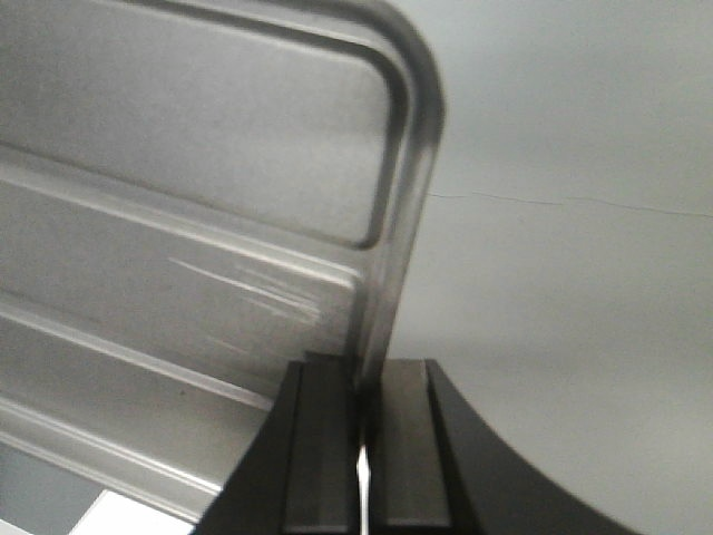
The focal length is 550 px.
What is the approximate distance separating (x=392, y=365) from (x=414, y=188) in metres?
0.035

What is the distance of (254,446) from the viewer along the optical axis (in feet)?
0.275

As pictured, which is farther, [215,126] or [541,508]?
[215,126]

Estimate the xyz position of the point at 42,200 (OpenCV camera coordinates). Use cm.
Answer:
(-7.0, -1.1, 12.4)

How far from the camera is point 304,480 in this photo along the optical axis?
7.6 centimetres

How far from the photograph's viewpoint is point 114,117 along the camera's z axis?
111 millimetres

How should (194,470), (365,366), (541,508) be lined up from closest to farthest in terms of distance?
(541,508) → (365,366) → (194,470)

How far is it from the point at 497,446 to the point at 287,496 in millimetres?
31

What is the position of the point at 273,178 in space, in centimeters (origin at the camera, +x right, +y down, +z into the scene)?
(-1.6, -1.3, 10.6)

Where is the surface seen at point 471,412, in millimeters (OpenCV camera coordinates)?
(19, 27, 91)

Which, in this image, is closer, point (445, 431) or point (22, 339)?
point (445, 431)

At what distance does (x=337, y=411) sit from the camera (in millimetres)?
93

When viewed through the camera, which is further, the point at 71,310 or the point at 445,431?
the point at 71,310

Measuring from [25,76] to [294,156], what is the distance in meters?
0.060

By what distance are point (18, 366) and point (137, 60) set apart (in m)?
0.094

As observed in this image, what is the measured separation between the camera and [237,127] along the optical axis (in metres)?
0.104

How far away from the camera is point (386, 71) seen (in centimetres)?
9.3

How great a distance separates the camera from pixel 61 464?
153 millimetres

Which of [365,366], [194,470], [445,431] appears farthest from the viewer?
[194,470]

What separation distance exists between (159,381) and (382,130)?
8.4 centimetres

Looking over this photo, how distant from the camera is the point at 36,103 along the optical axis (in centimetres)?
11.5

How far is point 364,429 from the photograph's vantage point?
0.344 ft
